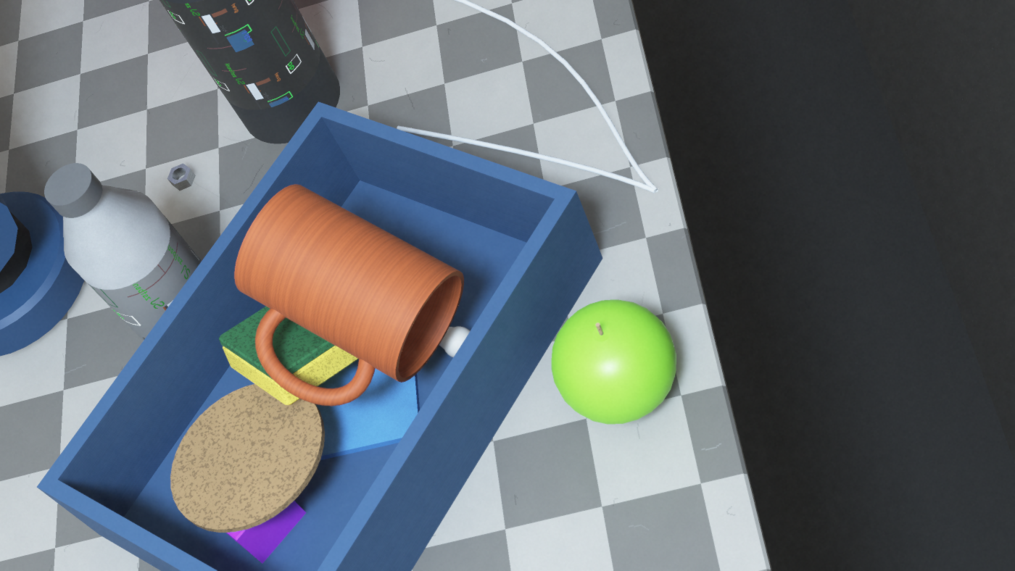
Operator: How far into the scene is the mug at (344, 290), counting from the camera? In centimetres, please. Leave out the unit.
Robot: 80.4
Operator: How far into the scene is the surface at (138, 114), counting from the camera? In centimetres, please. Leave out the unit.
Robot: 109.4
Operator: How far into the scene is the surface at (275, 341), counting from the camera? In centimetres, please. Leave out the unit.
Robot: 86.9
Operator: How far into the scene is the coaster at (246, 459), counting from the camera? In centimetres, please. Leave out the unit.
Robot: 84.9
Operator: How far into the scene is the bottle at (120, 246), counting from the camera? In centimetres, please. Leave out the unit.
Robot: 85.6
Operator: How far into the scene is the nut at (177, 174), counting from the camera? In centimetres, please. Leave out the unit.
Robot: 104.5
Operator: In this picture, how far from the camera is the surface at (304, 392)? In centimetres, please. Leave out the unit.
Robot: 82.6
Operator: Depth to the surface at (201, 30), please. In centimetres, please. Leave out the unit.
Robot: 93.9
